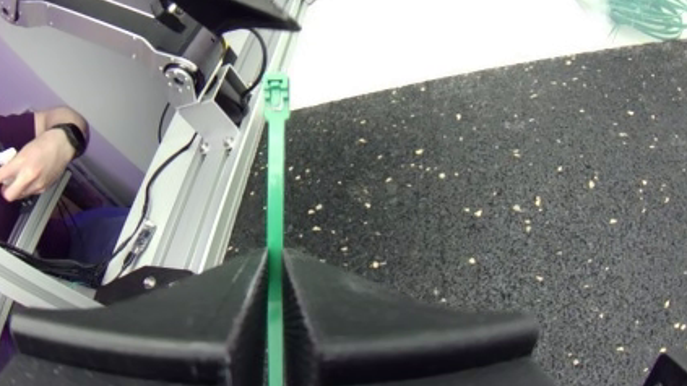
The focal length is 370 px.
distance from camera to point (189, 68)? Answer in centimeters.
33.2
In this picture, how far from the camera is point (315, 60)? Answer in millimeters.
505
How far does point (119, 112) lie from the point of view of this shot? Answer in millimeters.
1224
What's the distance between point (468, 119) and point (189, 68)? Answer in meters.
0.279
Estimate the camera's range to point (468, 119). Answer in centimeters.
33.2
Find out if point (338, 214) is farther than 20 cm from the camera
Yes.
